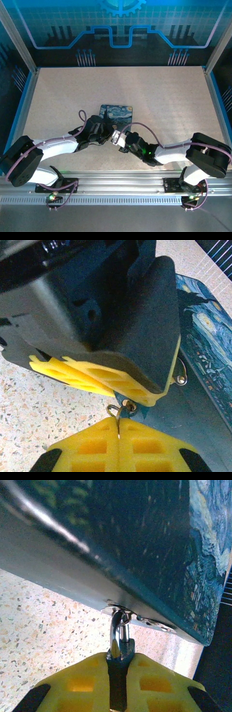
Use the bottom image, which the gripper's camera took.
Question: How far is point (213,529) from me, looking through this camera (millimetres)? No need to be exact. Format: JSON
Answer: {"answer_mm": 99}

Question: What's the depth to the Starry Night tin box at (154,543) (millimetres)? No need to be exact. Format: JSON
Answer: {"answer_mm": 56}

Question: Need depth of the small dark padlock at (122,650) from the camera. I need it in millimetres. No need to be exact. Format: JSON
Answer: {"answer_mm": 81}

